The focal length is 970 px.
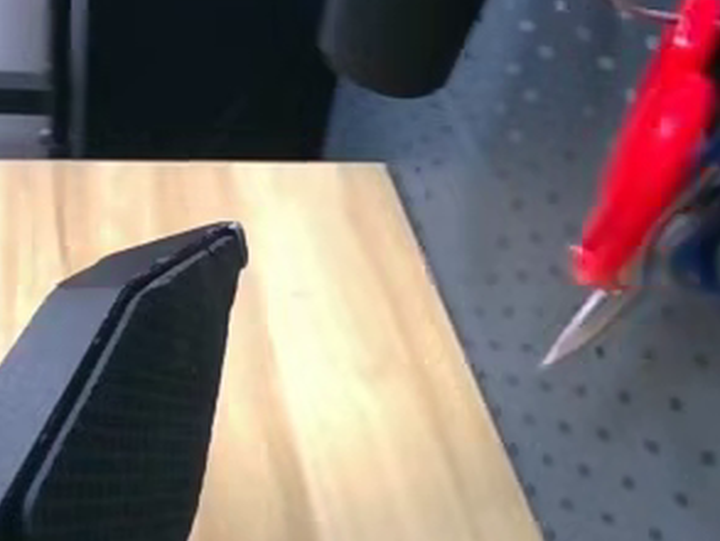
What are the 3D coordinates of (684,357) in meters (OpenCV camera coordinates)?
(0.116, 0.032, 0.340)

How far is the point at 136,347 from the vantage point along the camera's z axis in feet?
0.270

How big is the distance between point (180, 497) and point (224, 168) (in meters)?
0.539

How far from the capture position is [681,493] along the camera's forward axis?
348 millimetres

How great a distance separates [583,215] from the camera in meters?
0.403

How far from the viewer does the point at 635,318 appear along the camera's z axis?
1.213ft

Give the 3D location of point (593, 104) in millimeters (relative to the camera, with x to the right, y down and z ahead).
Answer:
(97, -68, 390)

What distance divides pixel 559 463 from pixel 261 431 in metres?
0.143

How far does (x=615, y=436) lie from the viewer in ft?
1.274

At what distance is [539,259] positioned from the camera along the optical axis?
44.6cm

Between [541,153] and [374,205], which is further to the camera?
[374,205]

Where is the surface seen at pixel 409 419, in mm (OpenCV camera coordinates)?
(26, 74, 500)

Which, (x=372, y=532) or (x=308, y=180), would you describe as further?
(x=308, y=180)

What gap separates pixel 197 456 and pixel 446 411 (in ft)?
1.378

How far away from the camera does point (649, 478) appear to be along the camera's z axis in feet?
1.200

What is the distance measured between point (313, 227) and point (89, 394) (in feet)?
1.713

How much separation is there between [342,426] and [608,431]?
0.147 meters

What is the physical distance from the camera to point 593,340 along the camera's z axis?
401mm

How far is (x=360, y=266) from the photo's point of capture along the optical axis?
577 millimetres

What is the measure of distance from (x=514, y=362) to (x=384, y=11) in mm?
187
